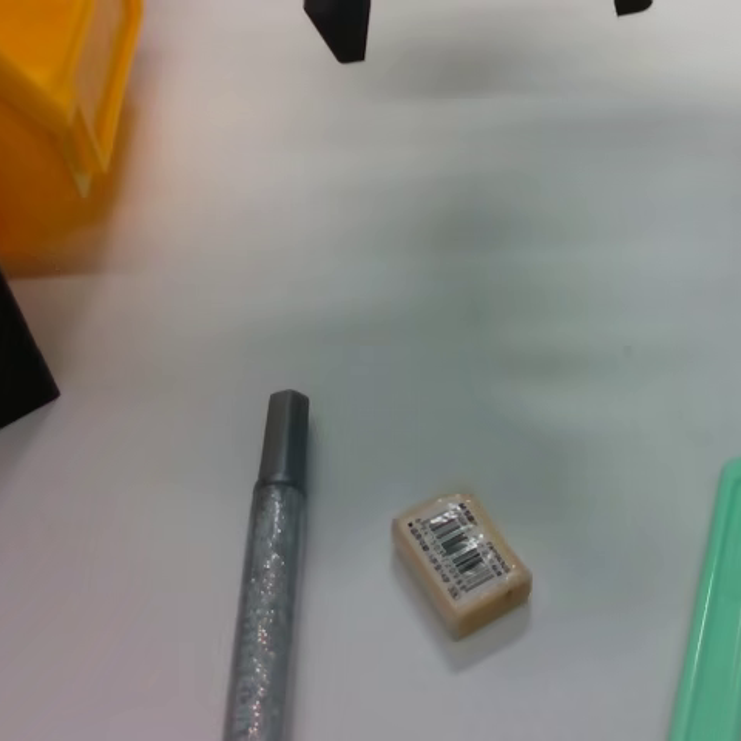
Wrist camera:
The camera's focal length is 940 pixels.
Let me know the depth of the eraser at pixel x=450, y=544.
0.231 m

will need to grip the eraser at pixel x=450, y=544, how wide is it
0.023 m

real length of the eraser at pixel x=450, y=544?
0.033 m

